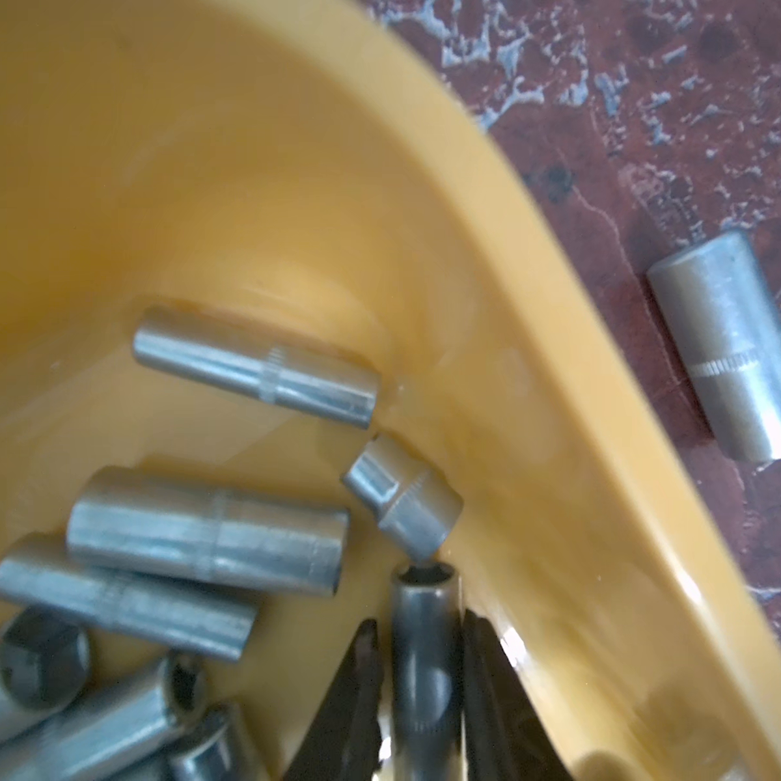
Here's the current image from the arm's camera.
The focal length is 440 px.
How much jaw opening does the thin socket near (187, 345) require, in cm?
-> 1.1cm
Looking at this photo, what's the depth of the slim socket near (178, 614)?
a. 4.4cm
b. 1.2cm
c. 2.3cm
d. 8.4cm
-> d.
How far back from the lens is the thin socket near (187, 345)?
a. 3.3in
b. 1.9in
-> a.
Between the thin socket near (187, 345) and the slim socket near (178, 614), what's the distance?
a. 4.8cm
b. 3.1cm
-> a.
